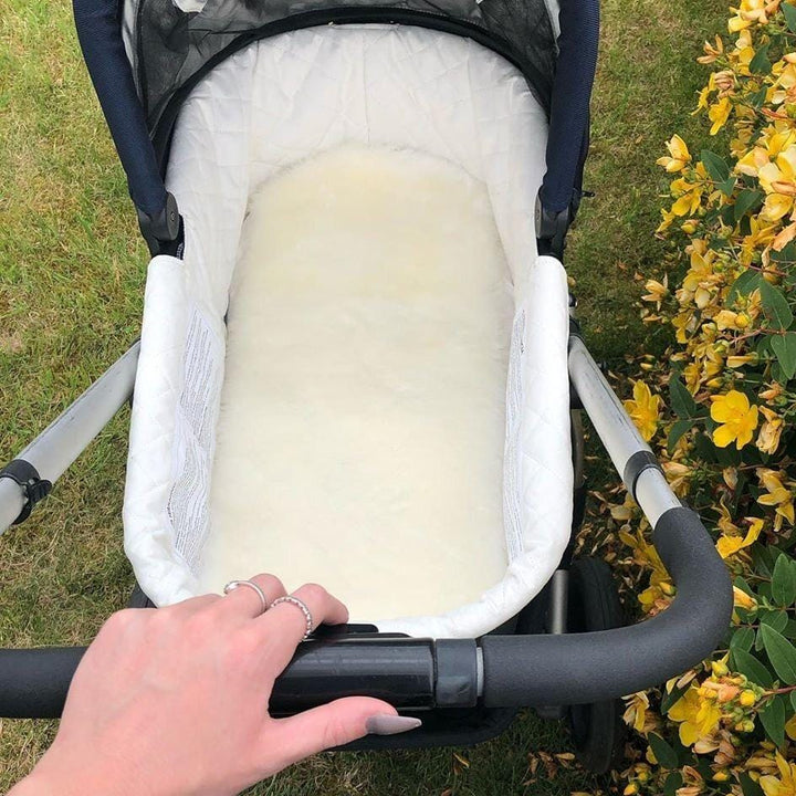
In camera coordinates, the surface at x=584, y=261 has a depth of 166.2 cm.
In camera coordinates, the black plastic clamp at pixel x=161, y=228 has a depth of 125.1 cm.
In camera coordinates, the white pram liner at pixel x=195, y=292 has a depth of 131.9 cm.
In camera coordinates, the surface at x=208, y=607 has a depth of 88.3 cm.
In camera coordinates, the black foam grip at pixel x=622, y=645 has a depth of 90.5 cm.
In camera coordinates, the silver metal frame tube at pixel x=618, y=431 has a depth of 113.1 cm.
